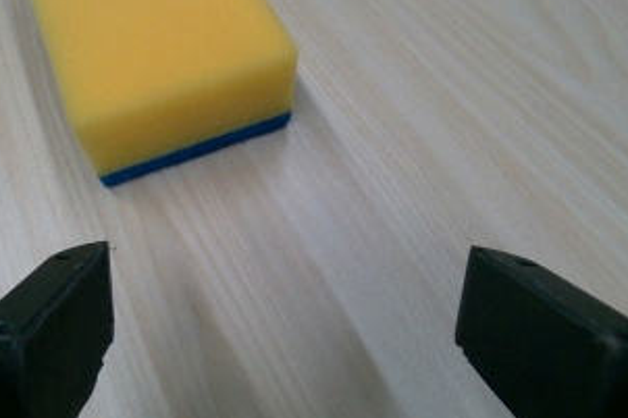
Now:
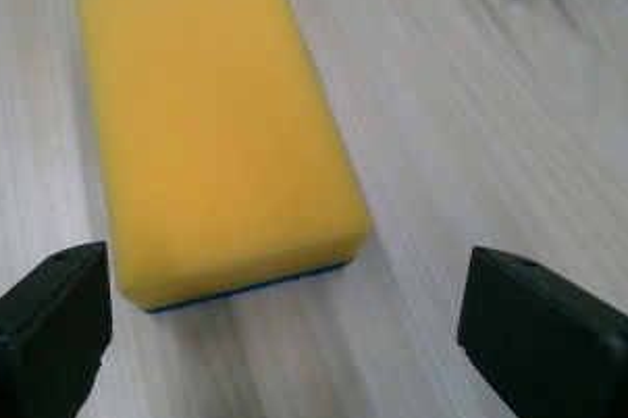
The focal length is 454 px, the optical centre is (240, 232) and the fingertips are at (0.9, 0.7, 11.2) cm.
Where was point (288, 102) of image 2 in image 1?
out of view
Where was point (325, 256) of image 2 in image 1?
[264, 102]
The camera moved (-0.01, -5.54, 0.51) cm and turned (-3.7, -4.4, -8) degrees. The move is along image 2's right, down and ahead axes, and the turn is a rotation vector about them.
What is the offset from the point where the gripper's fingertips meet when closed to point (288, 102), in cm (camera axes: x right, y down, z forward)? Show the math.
Match in image 1: out of view, so can't triangulate
Depth by eye ~ 13.3 cm
Right of the camera = (x - centre x) * depth / focal length = (288 - 240) * 13.3 / 454 = 1.4 cm
Down from the camera = (y - centre y) * depth / focal length = (102 - 232) * 13.3 / 454 = -3.8 cm
Offset = (right, down, depth) - fingertips = (1.4, -3.8, 13.3) - (0.9, 0.7, 11.2) = (0.5, -4.5, 2.1) cm
Between the fingers? no
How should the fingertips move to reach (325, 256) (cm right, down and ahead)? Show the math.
Match in image 1: (264, 102)
Lens distortion: small
Corrected for the turn = (264, 102) rotated by (3.7, 4.4, 8) degrees = (320, 76)
Shift in y = 76 - 256 = -180 px
Pixels from centre = 76 - 232 = -156 px
Depth = (focal length * move down - pixels from centre * move ahead) / shift = (454 * (-5.54) - (-156) * 0.51) / (-180) = (-2515.16 - (-79.56)) / (-180) = -2435.6 / (-180) = 13.5 cm
Right of the camera = (x - centre x) * depth / focal length = (325 - 240) * 13.5 / 454 = 2.5 cm
Down from the camera = (y - centre y) * depth / focal length = (256 - 232) * 13.5 / 454 = 0.7 cm
Offset = (right, down, depth) - fingertips = (2.5, 0.7, 13.5) - (0.9, 0.7, 11.2) = (1.6, 0.0, 2.3) cm
Between the fingers? no
